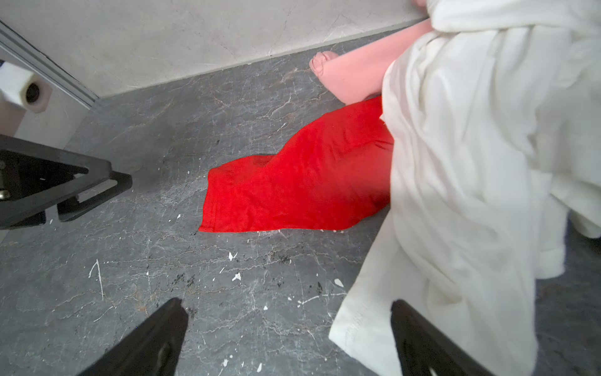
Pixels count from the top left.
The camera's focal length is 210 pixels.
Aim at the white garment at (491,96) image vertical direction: up
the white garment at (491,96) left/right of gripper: right
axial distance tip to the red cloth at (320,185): 0.13 m
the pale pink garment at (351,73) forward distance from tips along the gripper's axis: 0.18 m
